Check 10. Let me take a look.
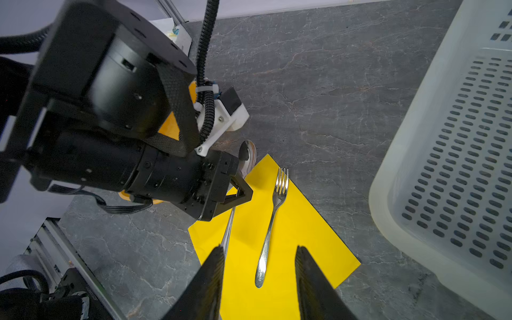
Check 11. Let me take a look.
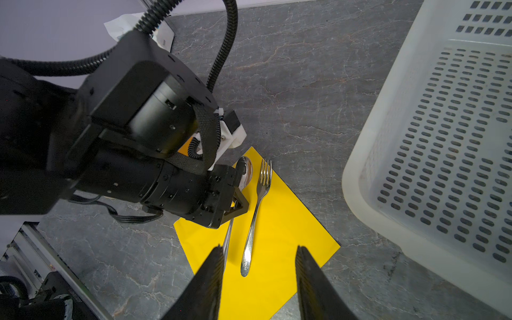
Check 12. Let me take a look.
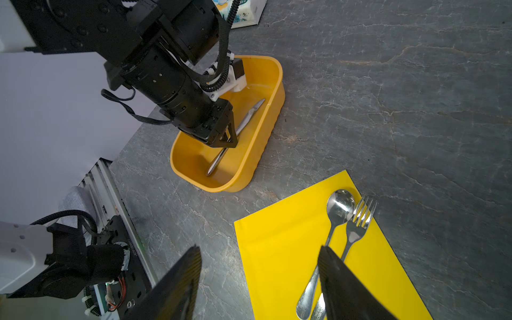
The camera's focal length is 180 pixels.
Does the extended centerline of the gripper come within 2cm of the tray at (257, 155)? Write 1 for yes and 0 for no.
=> 0
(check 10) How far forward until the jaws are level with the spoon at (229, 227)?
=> 14.8cm
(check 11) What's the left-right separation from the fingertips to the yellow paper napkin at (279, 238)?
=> 3.3cm to the right
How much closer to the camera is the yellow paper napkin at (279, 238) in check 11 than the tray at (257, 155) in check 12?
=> 4.2cm
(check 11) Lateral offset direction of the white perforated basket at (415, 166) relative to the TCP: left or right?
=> right
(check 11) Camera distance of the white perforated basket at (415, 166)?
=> 23.8cm
